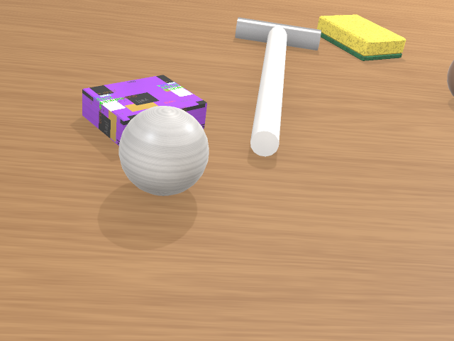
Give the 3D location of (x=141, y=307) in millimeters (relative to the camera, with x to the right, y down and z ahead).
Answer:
(-50, 81, 360)

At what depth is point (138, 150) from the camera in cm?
42.7

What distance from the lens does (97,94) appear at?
0.54 m

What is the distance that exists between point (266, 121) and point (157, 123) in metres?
0.14

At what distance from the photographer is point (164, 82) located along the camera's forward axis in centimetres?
58.6

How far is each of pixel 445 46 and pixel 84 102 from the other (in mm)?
581

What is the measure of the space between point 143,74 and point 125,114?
6.37 inches

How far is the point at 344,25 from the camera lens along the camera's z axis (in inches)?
32.72

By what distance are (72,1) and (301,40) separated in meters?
0.33

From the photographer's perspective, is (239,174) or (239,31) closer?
(239,174)

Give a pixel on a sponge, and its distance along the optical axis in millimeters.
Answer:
[361, 37], 795 millimeters

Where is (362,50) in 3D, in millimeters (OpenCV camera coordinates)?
(175, -155, 792)

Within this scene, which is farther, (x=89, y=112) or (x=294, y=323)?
(x=89, y=112)

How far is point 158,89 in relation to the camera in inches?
22.41

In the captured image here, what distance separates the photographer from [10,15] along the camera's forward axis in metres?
0.78

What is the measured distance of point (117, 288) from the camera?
0.37 metres

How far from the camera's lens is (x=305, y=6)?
999 millimetres

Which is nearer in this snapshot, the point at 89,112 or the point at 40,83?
the point at 89,112

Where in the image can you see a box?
(135, 99)
